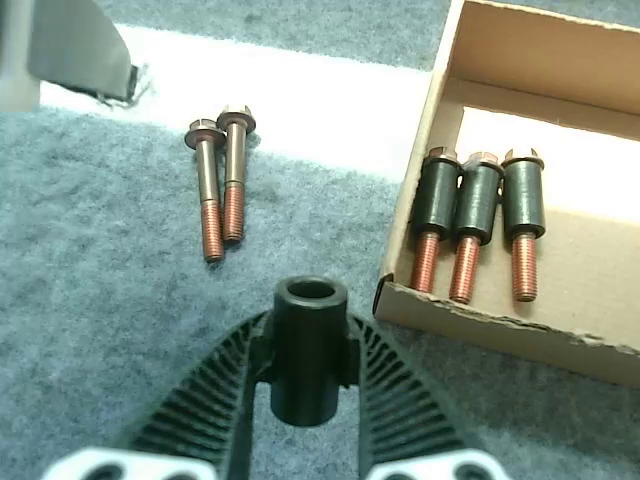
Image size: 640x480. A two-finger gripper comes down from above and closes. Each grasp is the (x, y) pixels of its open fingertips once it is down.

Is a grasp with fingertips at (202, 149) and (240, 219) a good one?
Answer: No

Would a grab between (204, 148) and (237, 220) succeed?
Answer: No

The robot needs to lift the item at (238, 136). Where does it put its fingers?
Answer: [[172, 181], [267, 184]]

